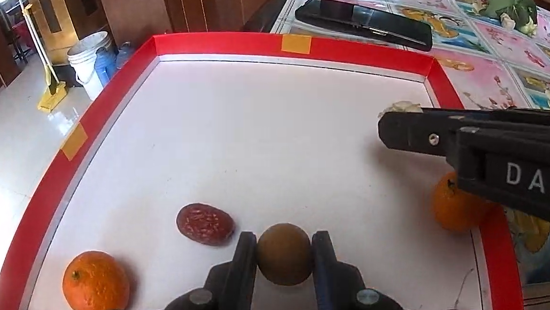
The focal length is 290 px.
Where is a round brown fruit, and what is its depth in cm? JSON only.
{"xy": [285, 260], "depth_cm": 10.6}
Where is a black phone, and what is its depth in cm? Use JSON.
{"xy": [364, 22], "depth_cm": 31.1}
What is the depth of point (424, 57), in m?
0.222
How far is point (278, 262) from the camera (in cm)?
10.6
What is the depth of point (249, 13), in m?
1.332
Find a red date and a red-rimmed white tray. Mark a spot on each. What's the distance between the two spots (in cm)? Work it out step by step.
Red date: pixel (205, 223), depth ≈ 13.1 cm
Red-rimmed white tray: pixel (287, 42), depth ≈ 23.5 cm
Offset in the image plane ≈ 13.7 cm
Depth offset = 23.5 − 13.1 = 10.4 cm
Straight-line distance = √(offset in the image plane² + depth offset²) = √(13.7² + 10.4²) = 17.2 cm
